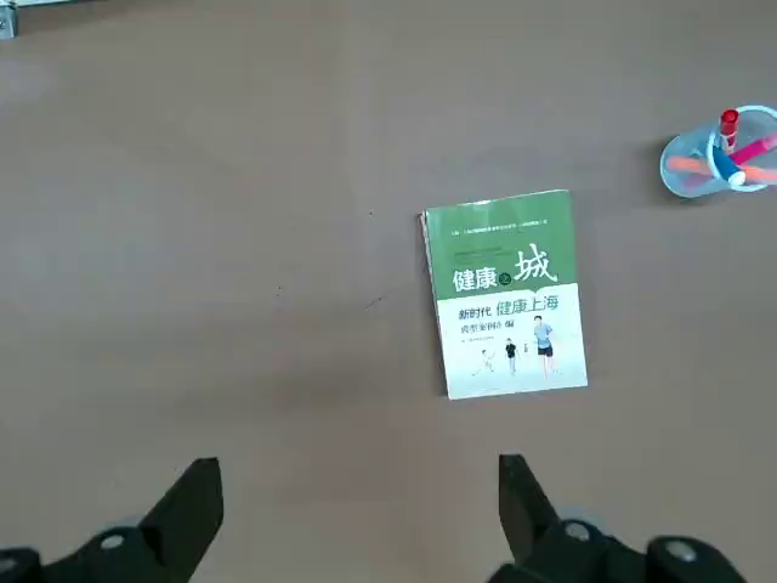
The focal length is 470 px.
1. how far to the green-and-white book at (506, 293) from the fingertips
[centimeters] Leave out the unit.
44.9
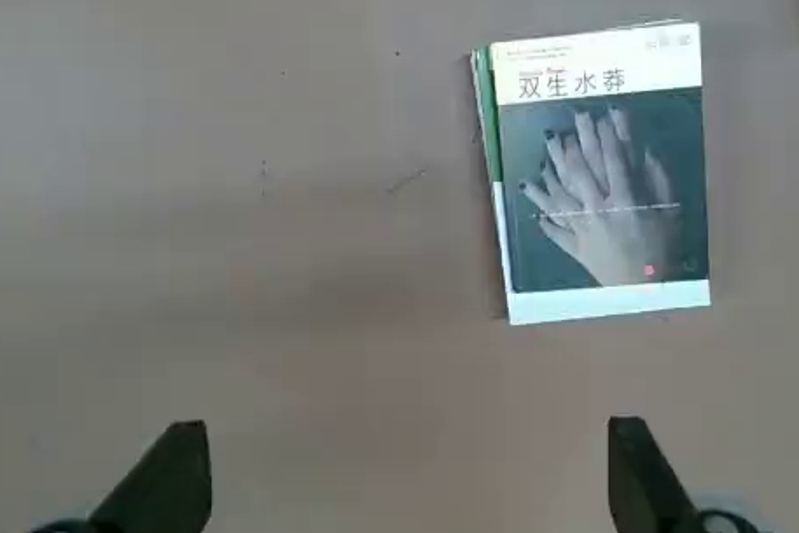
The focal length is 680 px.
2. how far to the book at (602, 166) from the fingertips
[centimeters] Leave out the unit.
42.7
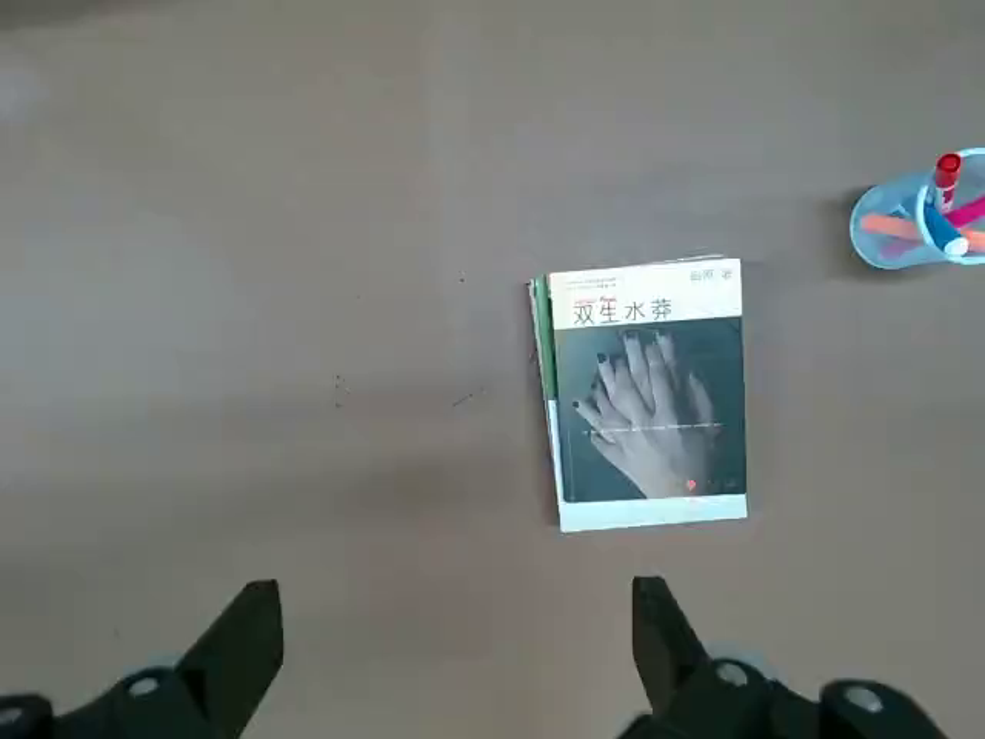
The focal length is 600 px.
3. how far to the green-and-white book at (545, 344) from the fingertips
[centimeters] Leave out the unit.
40.4
